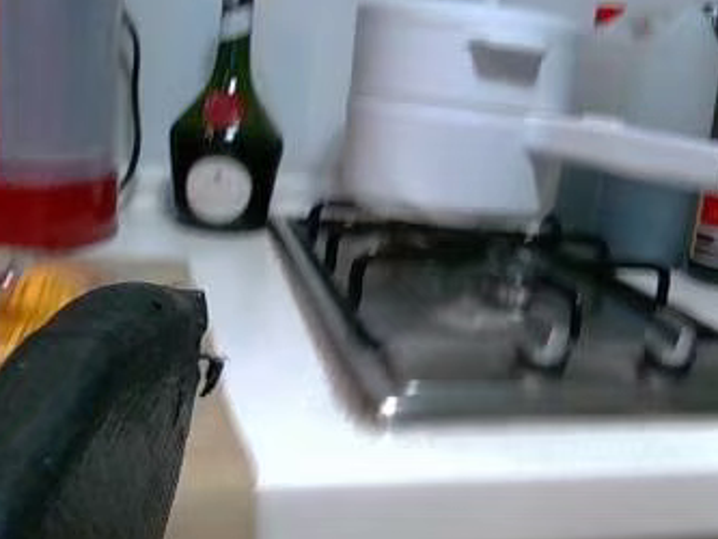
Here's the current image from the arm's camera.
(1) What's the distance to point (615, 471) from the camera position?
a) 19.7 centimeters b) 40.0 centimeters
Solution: b
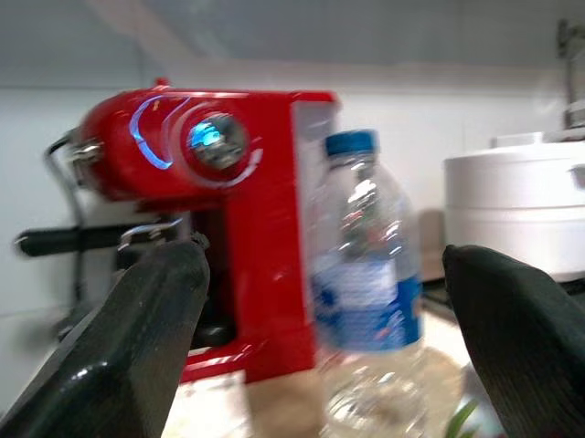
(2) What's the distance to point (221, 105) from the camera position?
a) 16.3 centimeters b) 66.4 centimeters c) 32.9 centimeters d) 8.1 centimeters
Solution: c
